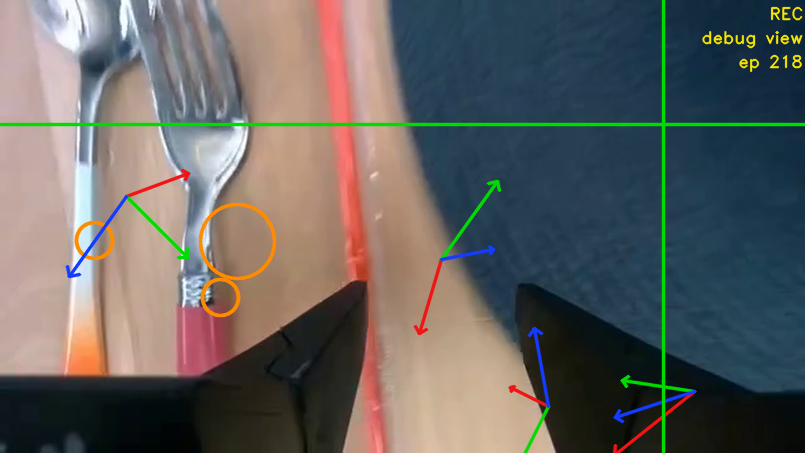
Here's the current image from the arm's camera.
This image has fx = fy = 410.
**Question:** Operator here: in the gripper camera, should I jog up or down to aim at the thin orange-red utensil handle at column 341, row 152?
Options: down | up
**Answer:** up

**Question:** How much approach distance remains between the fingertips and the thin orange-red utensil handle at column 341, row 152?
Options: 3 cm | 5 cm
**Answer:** 3 cm

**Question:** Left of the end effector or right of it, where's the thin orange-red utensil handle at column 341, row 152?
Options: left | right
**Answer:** left

